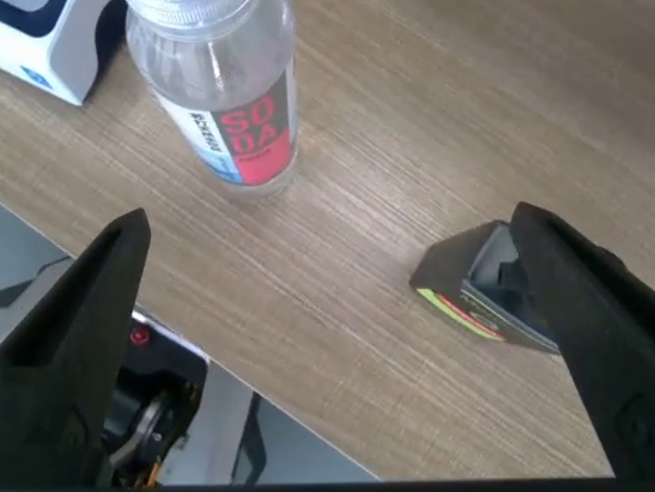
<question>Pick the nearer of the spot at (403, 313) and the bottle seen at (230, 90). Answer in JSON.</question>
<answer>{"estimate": "bottle seen at (230, 90)"}</answer>
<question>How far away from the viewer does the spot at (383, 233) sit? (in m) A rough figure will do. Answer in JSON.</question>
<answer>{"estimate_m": 0.31}</answer>
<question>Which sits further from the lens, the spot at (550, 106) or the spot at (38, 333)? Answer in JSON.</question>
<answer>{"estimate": "spot at (550, 106)"}</answer>
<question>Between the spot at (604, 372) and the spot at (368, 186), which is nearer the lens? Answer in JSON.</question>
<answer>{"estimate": "spot at (604, 372)"}</answer>
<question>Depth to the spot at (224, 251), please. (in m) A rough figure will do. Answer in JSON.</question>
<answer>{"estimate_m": 0.30}</answer>
